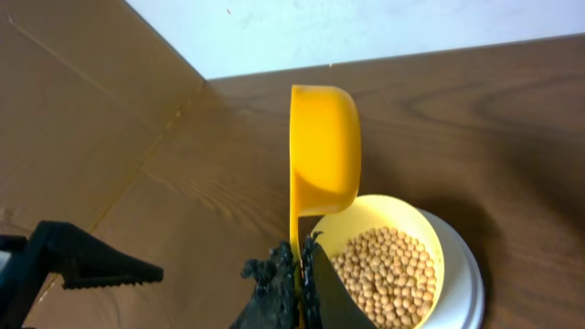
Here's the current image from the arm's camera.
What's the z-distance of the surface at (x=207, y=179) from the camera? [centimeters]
61.2 centimeters

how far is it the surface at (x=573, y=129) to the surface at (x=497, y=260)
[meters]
0.149 meters

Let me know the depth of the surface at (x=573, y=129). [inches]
11.1 inches

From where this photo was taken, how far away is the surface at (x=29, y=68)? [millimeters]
676 millimeters

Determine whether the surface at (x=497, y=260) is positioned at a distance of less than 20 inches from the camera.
Yes

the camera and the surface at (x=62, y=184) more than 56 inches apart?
No

